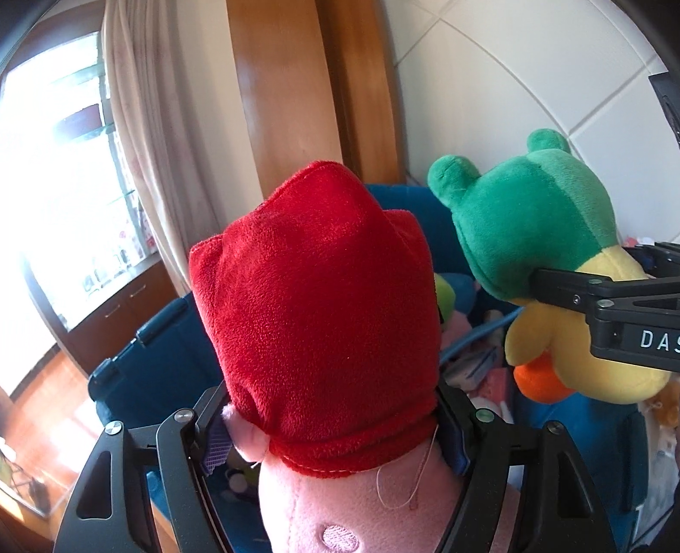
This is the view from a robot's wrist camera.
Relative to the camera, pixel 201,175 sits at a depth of 1122 mm.
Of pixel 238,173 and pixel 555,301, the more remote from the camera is pixel 238,173.
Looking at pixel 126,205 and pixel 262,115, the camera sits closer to pixel 262,115.
